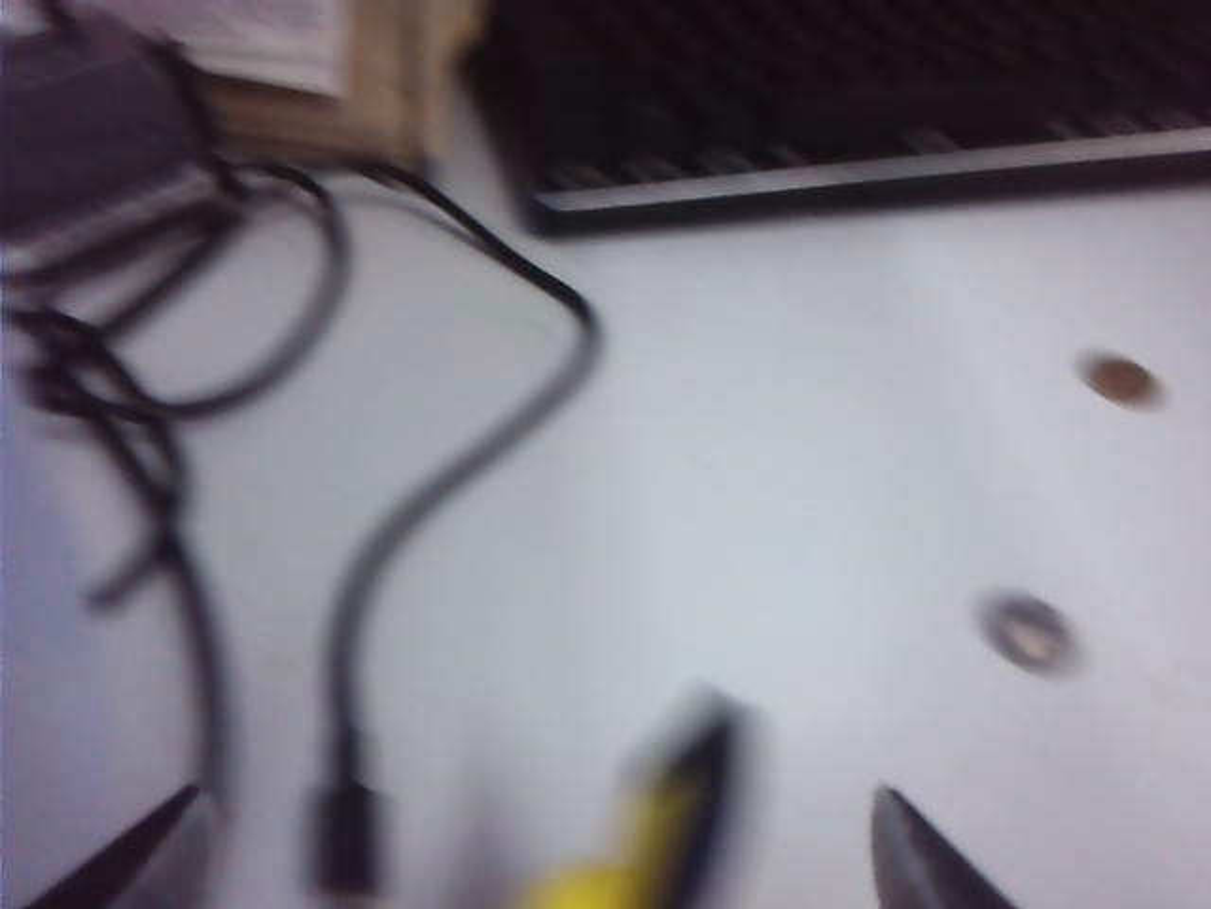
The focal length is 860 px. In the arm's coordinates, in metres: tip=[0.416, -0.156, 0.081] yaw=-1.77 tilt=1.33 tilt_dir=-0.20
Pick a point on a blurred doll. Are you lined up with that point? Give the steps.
Blurred doll: at (655, 824)
Where the gripper would land if lowered vertically: (541, 852)
Offset right in the picture ~ 0.014 m
Offset up in the picture ~ -0.001 m
Picture right, in the arm's axes = (cos(yaw), sin(yaw)) = (cos(-1.77), sin(-1.77)) = (-0.198, -0.980)
Picture up, in the arm's axes = (-sin(yaw), cos(yaw)) = (0.980, -0.198)
Move = offset right * picture right + offset up * picture up = 0.014 * (-0.198, -0.980) + (-0.001) * (0.980, -0.198) = (-0.004, -0.014) m
New position = tip + move = (0.416, -0.156) + (-0.004, -0.014) = (0.412, -0.170) m
Length of the move = sqrt((-0.004)**2 + (-0.014)**2) = 0.015 m
Lined up (within 0.02 m)? 0.015 < 0.02, so yes
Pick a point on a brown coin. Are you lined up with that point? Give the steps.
Brown coin: at (1121, 377)
Where the gripper would land if lowered vertically: (541, 852)
Offset right in the picture ~ 0.148 m
Offset up in the picture ~ 0.151 m
Picture right, in the arm's axes = (cos(yaw), sin(yaw)) = (cos(-1.77), sin(-1.77)) = (-0.198, -0.980)
Picture up, in the arm's axes = (-sin(yaw), cos(yaw)) = (0.980, -0.198)
Move = offset right * picture right + offset up * picture up = 0.148 * (-0.198, -0.980) + 0.151 * (0.980, -0.198) = (0.119, -0.175) m
New position = tip + move = (0.416, -0.156) + (0.119, -0.175) = (0.535, -0.331) m
Length of the move = sqrt(0.119**2 + (-0.175)**2) = 0.212 m
Lined up (within 0.02 m)? 0.212 >= 0.02, so no
